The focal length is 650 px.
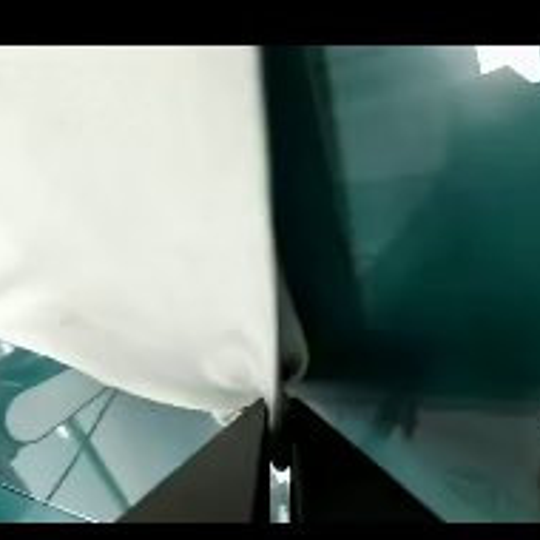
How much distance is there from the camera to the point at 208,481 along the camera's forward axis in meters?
0.12

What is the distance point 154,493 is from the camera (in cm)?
11.0

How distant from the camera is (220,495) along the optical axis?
10.9cm

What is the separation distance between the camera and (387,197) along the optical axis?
4.88 inches

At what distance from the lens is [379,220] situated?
0.419 ft

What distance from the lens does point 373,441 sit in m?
0.16

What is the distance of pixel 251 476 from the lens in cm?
11.7

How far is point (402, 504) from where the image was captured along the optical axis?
109 millimetres

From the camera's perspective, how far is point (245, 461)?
123mm
